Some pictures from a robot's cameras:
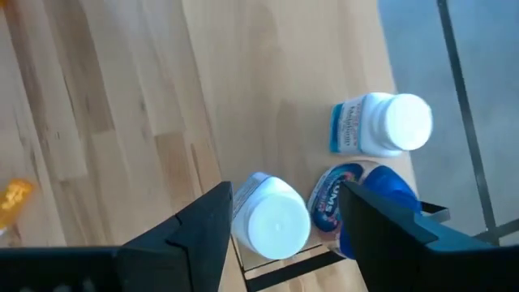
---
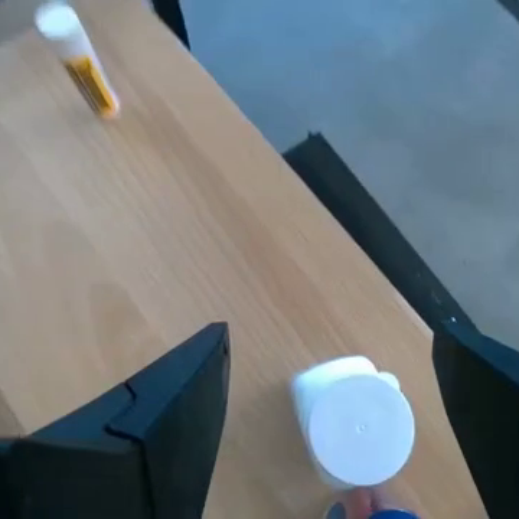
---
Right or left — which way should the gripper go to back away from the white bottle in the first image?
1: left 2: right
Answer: 1
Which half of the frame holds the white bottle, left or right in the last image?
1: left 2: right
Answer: 2
